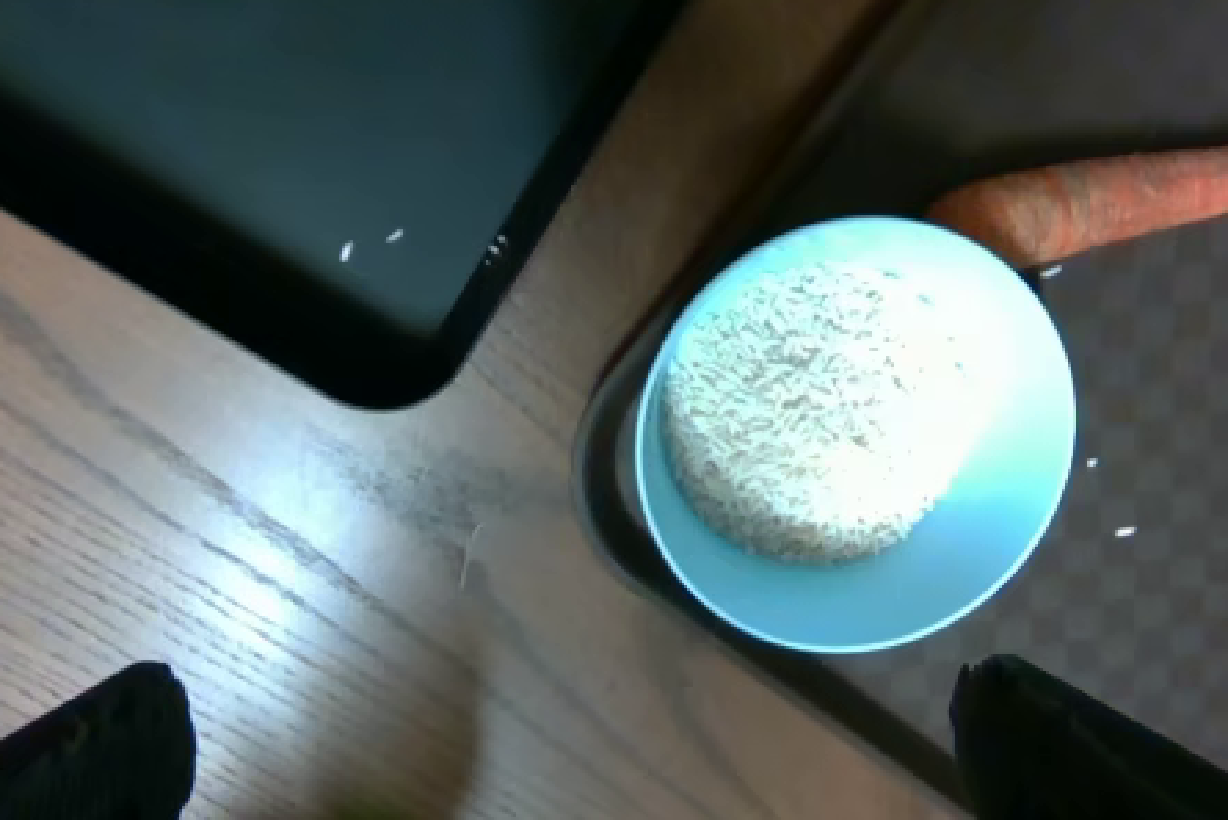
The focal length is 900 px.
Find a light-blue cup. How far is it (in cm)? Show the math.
Location: (865, 606)
Opposite edges: (696, 594), (1016, 274)
Size in the image = √((1016 - 696)² + (594 - 274)²) = 453 px
True size ≈ 12.0 cm
Depth = focal length · true size / size in the image = 900 · 12.0 / 453 = 23.8 cm
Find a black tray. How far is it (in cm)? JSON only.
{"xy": [1127, 20], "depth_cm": 26.6}
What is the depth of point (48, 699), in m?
0.29
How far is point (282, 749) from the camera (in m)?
0.30
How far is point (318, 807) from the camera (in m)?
0.30
